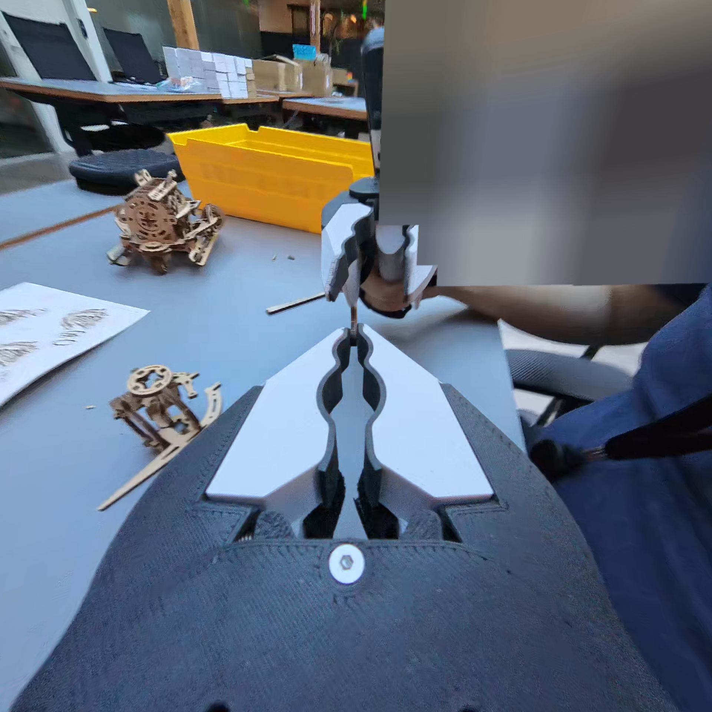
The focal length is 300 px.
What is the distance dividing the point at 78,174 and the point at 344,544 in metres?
0.729

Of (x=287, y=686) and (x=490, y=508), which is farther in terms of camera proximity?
(x=490, y=508)

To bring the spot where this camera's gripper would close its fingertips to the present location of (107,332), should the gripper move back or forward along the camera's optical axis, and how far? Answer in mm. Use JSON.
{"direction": "forward", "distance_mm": 110}

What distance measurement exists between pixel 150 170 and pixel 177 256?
286 mm

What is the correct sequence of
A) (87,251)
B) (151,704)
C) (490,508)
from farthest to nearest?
(87,251) > (490,508) > (151,704)

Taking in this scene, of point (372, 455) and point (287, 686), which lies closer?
point (287, 686)

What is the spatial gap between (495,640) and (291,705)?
0.028 meters

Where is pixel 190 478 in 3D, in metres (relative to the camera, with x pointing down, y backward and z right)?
(0.028, -0.068, -0.038)

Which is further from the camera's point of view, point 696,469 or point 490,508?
point 696,469

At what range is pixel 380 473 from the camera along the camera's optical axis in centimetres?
7.0

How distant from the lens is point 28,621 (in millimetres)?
129

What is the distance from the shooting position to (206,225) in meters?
0.370

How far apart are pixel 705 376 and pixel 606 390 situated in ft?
0.921

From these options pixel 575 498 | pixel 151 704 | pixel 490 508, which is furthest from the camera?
pixel 575 498

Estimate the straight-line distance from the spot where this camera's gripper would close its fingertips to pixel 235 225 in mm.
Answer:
415

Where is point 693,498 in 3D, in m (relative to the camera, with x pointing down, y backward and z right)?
(0.080, -0.167, 0.188)

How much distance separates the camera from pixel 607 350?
1.420m

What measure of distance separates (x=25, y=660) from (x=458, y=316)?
0.374 metres

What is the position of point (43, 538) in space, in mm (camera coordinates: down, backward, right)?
(92, -151, -158)

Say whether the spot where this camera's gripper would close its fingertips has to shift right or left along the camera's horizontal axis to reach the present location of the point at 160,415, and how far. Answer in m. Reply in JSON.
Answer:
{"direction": "left", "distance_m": 0.114}

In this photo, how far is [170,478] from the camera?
6.8 centimetres

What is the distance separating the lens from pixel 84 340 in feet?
0.821

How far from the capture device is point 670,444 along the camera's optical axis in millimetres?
174

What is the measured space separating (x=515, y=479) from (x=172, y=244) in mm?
394

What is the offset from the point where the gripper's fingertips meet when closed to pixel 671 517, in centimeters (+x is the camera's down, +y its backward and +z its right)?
(10.6, -1.8, 18.0)

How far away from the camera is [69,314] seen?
0.276 metres

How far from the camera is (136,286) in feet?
1.055
